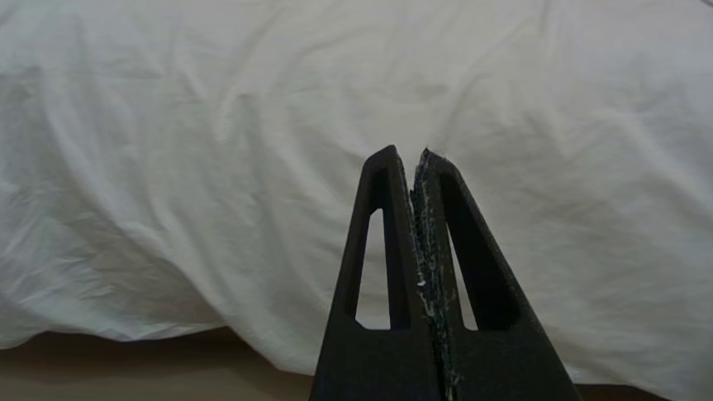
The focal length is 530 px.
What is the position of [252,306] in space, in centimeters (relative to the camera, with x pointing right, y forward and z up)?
(-11.9, 62.5, -12.1)

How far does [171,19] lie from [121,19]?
56 millimetres

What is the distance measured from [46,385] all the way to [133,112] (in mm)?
571

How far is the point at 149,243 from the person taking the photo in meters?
0.589

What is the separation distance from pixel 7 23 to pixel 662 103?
706 mm

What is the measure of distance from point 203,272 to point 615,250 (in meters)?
0.443

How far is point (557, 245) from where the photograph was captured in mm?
563

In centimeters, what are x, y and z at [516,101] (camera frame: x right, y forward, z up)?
(16.1, 53.1, 10.0)

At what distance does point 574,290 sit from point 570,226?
7.7cm

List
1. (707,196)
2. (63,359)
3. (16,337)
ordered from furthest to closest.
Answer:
(63,359) > (16,337) > (707,196)

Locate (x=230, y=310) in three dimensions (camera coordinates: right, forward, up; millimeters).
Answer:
(-144, 620, -125)

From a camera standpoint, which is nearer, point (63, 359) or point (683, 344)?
point (683, 344)

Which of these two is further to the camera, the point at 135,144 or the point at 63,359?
the point at 63,359

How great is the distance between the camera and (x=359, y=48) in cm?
57.0

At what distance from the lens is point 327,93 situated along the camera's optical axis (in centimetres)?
56.0

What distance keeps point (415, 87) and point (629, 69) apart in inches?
8.36

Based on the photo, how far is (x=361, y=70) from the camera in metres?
0.561

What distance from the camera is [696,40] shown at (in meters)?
0.524

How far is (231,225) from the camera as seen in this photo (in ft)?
1.932

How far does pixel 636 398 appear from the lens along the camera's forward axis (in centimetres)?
80.6

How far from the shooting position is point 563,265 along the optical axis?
0.570 m

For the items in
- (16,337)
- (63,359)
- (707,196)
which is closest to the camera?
(707,196)
